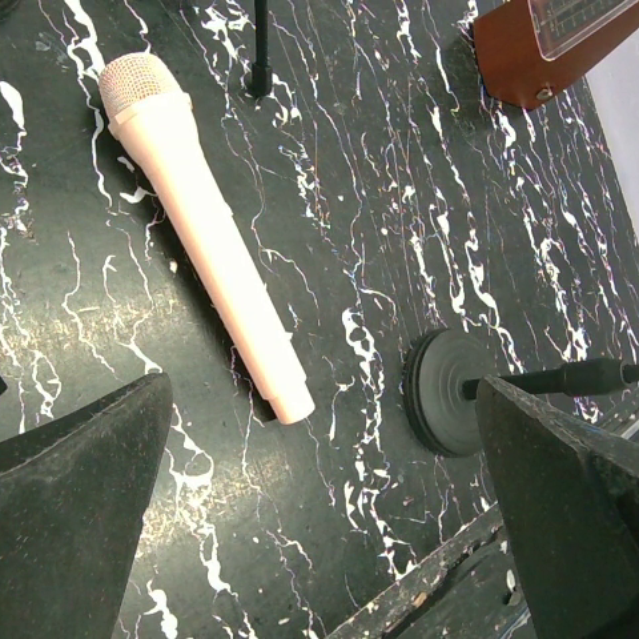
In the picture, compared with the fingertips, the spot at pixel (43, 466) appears lower.
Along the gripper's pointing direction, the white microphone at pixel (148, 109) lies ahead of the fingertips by 7.4 inches.
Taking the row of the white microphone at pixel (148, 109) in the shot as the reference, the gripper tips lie below it.
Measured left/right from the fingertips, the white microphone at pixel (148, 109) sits 3.8 inches to the left.
